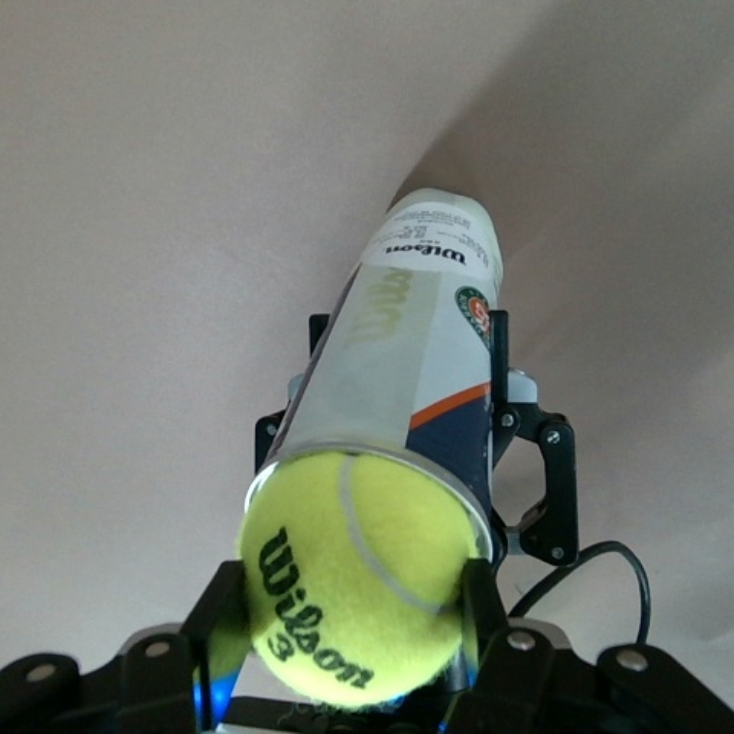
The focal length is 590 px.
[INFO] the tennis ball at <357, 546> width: 5 cm.
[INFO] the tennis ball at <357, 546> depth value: 13 cm.
